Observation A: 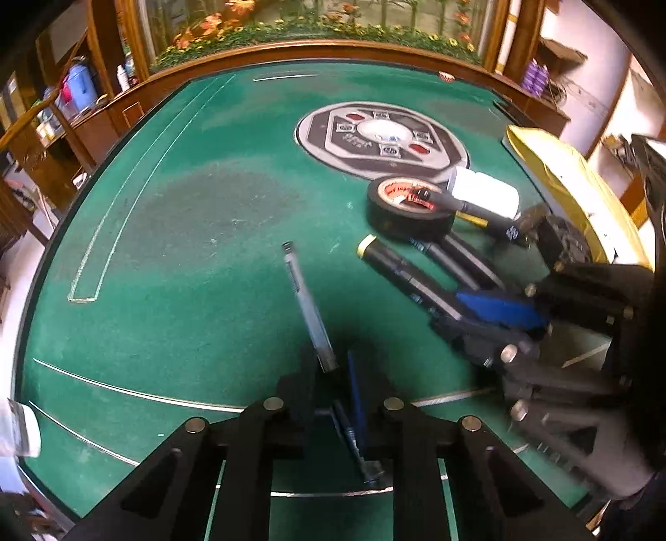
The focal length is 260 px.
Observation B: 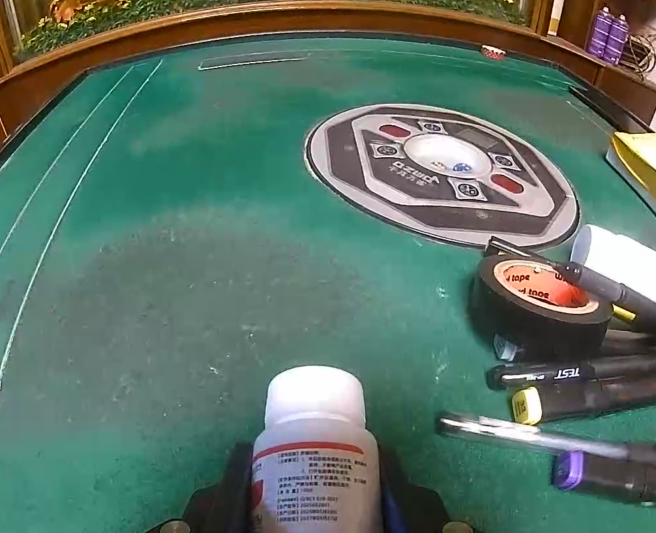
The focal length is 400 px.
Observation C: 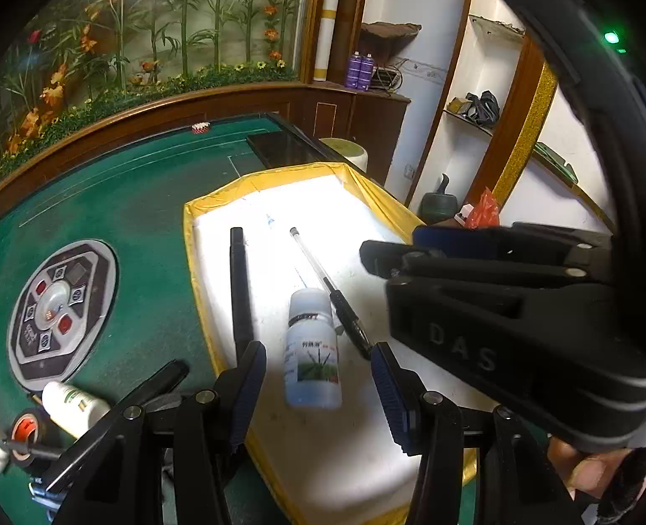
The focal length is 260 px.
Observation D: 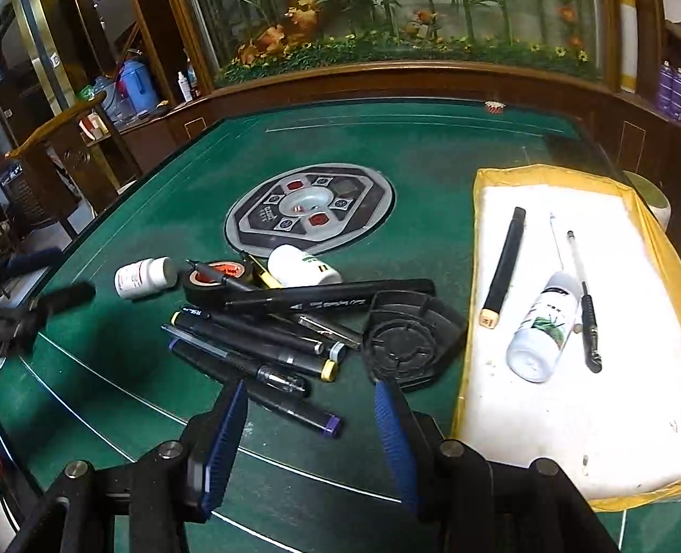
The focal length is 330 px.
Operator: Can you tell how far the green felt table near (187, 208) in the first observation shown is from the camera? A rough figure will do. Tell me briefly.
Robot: I'd estimate 182 mm.
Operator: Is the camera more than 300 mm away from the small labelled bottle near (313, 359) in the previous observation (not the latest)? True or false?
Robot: false
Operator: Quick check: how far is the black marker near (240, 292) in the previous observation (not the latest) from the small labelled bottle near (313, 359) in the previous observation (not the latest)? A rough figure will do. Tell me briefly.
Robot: Somewhere around 82 mm.
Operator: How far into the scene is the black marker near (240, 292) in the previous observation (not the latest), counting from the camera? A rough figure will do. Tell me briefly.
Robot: It's 186 mm away.
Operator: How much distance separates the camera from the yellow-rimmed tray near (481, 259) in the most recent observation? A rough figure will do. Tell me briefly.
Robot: About 253 mm from the camera.
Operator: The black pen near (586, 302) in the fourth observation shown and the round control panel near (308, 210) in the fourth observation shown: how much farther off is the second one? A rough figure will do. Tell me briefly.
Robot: Around 154 mm, I think.
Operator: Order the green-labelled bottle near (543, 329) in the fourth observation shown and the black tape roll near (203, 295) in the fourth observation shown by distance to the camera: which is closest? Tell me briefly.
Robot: The green-labelled bottle, by the look of it.
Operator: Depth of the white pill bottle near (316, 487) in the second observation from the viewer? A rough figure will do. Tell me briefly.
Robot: Roughly 81 mm.
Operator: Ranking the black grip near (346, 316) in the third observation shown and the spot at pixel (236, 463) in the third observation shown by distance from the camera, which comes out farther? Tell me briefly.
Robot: Farther: the black grip near (346, 316) in the third observation shown
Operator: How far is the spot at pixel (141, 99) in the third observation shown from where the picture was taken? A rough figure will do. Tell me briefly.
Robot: Depth: 754 mm.
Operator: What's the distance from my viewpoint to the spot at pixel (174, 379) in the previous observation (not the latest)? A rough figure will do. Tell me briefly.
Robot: Looks like 137 mm.
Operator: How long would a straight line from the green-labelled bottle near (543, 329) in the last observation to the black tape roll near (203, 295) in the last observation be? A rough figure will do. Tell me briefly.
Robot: 237 mm
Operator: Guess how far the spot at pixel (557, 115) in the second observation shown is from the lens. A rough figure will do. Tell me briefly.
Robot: Depth: 384 mm.
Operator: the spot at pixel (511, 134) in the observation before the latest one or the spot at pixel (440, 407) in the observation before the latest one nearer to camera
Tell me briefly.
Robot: I'd say the spot at pixel (440, 407) in the observation before the latest one.
